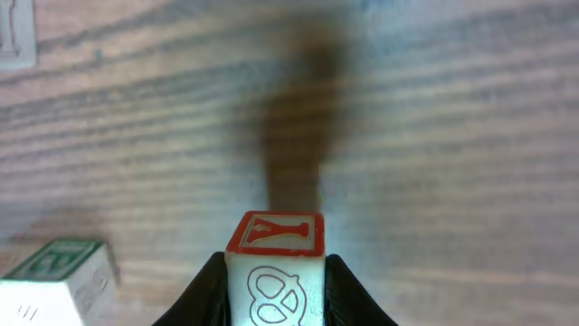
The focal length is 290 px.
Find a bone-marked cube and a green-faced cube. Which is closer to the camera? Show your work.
Bone-marked cube: at (276, 247), depth ≈ 8.5 cm
Green-faced cube: at (57, 290), depth ≈ 12.4 cm
Depths: 8.5 < 12.4
Closer: bone-marked cube
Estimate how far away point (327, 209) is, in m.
0.130
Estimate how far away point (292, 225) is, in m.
0.097
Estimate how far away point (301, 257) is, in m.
0.081
